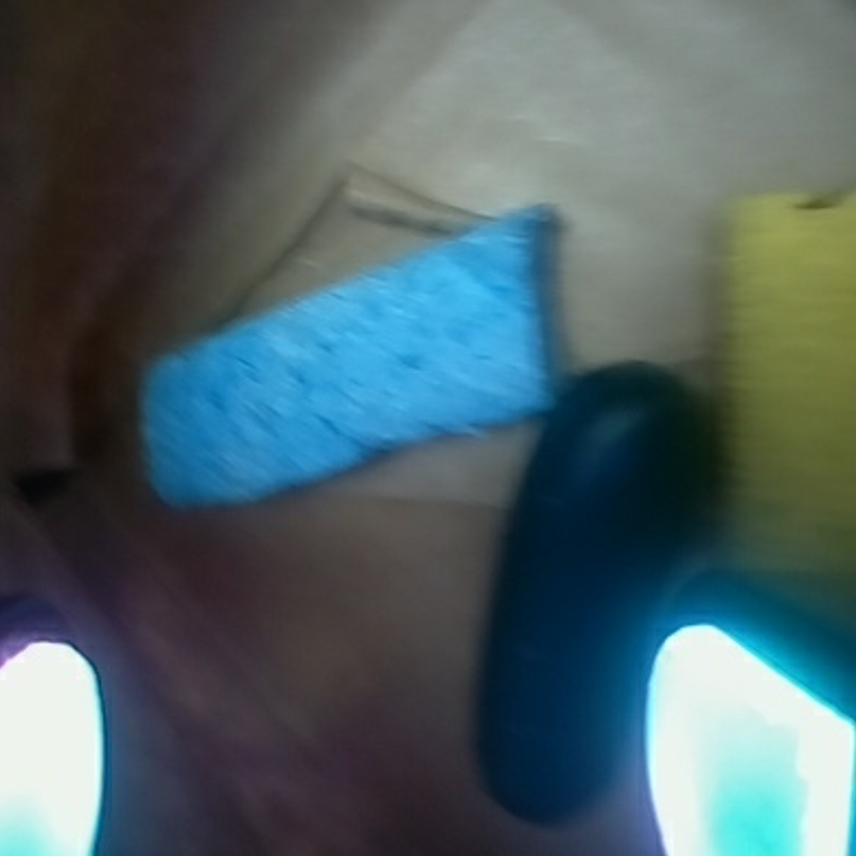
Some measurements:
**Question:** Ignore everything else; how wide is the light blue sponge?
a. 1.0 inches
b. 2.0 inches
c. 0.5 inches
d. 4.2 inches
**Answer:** a

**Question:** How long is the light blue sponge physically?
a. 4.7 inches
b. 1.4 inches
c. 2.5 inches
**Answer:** c

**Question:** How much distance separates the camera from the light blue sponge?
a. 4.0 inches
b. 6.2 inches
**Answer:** a

